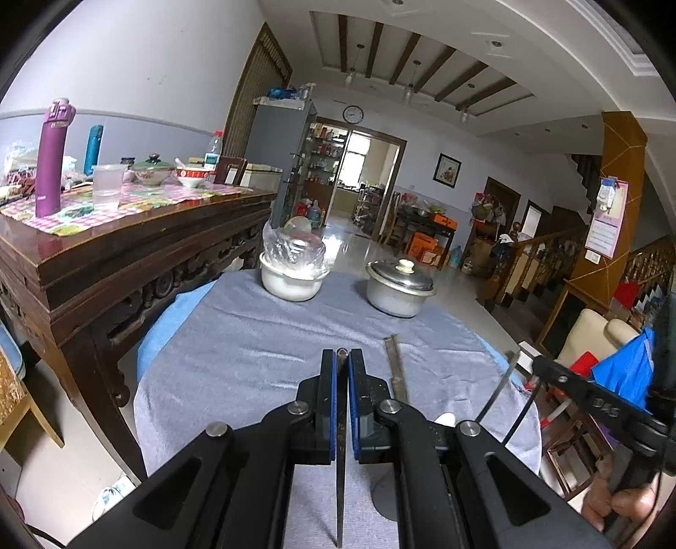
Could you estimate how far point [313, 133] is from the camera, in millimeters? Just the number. 3950
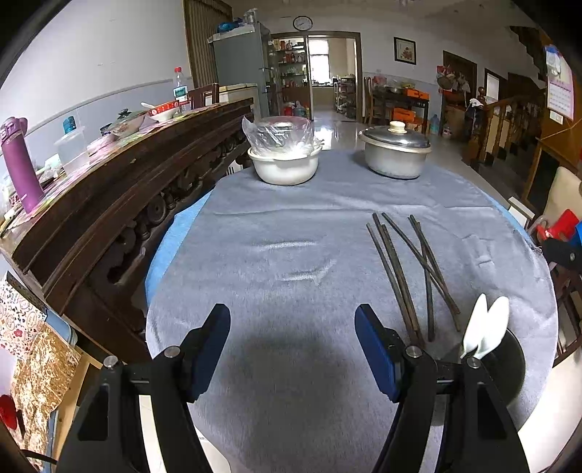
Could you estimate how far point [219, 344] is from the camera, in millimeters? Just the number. 94
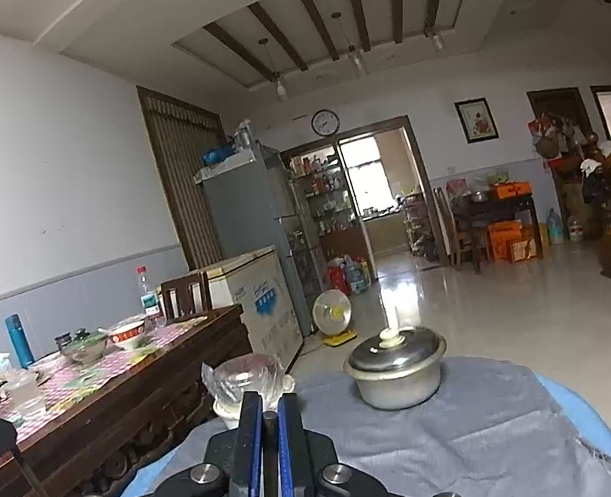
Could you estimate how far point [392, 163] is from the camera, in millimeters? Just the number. 4984
